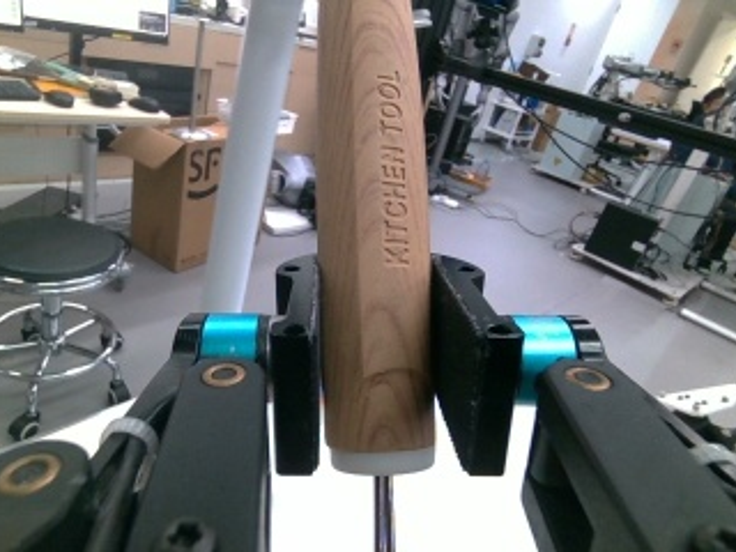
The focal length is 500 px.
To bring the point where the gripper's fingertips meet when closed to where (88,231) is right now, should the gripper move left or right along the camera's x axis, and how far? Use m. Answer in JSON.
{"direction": "left", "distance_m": 0.716}

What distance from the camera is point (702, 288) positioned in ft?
11.845

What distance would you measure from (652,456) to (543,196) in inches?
201.68

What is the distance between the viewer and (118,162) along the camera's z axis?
261.9cm

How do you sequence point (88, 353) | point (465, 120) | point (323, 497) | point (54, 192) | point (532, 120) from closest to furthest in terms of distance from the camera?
point (323, 497), point (88, 353), point (54, 192), point (465, 120), point (532, 120)

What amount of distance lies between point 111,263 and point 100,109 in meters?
0.593

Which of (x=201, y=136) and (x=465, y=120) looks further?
(x=465, y=120)

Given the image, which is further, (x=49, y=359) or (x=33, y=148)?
(x=33, y=148)

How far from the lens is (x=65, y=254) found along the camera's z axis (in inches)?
43.19

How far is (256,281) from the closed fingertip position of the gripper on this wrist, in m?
2.042

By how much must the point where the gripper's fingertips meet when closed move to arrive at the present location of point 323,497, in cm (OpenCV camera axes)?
(-4.5, 20.9, 37.0)

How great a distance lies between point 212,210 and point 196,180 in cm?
17.8

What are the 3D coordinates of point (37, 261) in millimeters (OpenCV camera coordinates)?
(-731, -33, 1043)

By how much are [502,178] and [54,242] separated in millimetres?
4588

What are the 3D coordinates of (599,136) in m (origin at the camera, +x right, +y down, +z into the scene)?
(2.382, -1.447, 5.374)

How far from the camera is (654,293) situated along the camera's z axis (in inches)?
127.43

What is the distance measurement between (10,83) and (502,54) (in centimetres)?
139.1

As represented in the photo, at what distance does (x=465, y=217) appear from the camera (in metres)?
3.673

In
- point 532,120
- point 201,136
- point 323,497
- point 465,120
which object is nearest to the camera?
point 323,497

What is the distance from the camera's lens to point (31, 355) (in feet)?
4.286

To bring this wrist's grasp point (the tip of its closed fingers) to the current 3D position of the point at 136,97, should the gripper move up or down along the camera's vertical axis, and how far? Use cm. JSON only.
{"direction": "up", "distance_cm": 58.7}

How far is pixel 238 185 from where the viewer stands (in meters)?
0.189

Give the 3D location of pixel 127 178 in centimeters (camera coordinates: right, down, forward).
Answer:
(-134.7, -54.8, 268.6)

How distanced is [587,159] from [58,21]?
517.0cm

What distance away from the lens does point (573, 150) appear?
18.182 feet

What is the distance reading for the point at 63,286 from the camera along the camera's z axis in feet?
3.397

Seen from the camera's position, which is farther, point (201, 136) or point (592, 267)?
point (592, 267)
